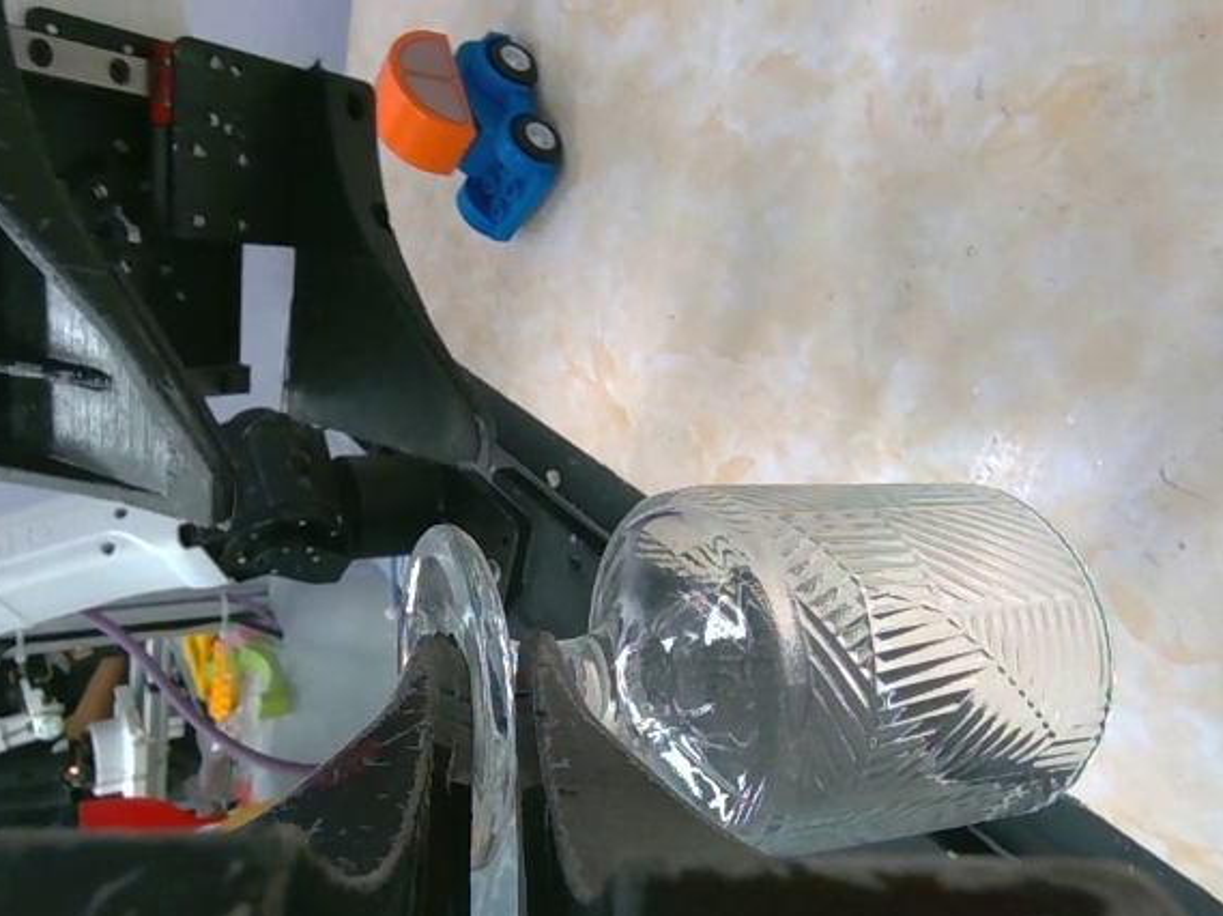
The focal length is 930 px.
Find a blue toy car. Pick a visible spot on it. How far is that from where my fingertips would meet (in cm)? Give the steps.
Where the fingertips would meet: at (495, 651), depth ~ 14.9 cm
Blue toy car: at (510, 162), depth ~ 44.4 cm
Ahead = object depth - fingertip depth = 44.4 - 14.9 = 29.5 cm
Right of the fingertips ~ -0.1 cm
Down from the fingertips ~ -19.3 cm
Distance = sqrt(ahead**2 + right**2 + down**2) = sqrt(29.5**2 + (-0.1)**2 + (-19.3)**2) = 35.3 cm
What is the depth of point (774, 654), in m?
0.14
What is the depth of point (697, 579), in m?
0.15
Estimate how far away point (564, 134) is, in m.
0.45
